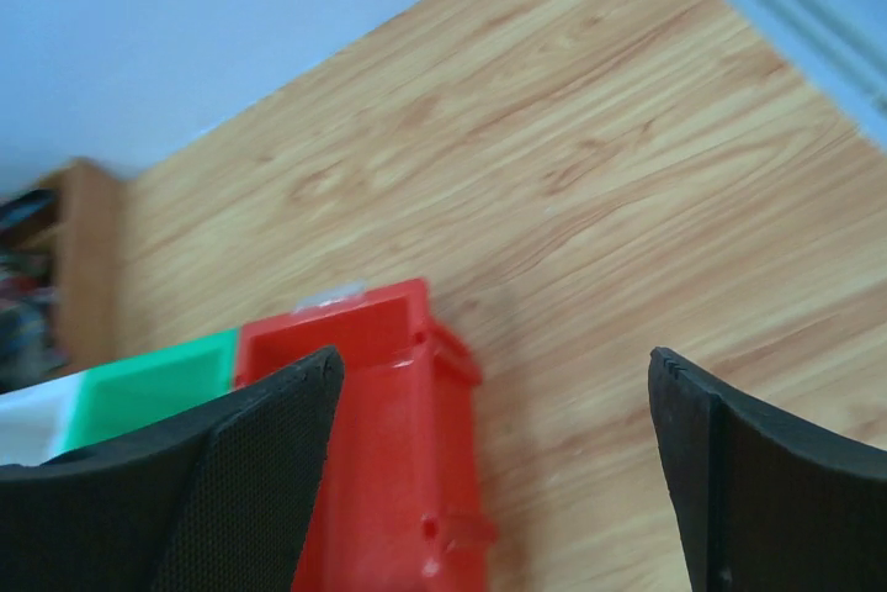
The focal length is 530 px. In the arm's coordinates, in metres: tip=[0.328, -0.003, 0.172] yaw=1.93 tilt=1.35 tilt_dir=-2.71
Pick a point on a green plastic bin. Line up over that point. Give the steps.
Green plastic bin: at (139, 389)
Going straight down, the gripper lands at: (606, 458)
Error right in the image: about -0.291 m
Error up in the image: about 0.050 m
Image right, in the arm's axes = (cos(yaw), sin(yaw)) = (cos(1.93), sin(1.93)) = (-0.352, 0.936)
Image up, in the arm's axes = (-sin(yaw), cos(yaw)) = (-0.936, -0.352)
Move = error right * image right + error up * image up = -0.291 * (-0.352, 0.936) + 0.050 * (-0.936, -0.352) = (0.056, -0.290) m
Goal = tip + move = (0.328, -0.003) + (0.056, -0.290) = (0.384, -0.293) m
Distance to move = sqrt(0.056^2 + (-0.290)^2) = 0.295 m
Lined up already (within 0.02 m)? 0.295 >= 0.02, so no
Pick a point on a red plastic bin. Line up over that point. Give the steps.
Red plastic bin: at (400, 530)
Going straight down, the gripper lands at: (606, 458)
Error right in the image: about -0.121 m
Error up in the image: about -0.034 m
Image right, in the arm's axes = (cos(yaw), sin(yaw)) = (cos(1.93), sin(1.93)) = (-0.352, 0.936)
Image up, in the arm's axes = (-sin(yaw), cos(yaw)) = (-0.936, -0.352)
Move = error right * image right + error up * image up = -0.121 * (-0.352, 0.936) + (-0.034) * (-0.936, -0.352) = (0.074, -0.101) m
Goal = tip + move = (0.328, -0.003) + (0.074, -0.101) = (0.402, -0.104) m
Distance to move = sqrt(0.074^2 + (-0.101)^2) = 0.125 m
Lined up already (within 0.02 m)? 0.125 >= 0.02, so no
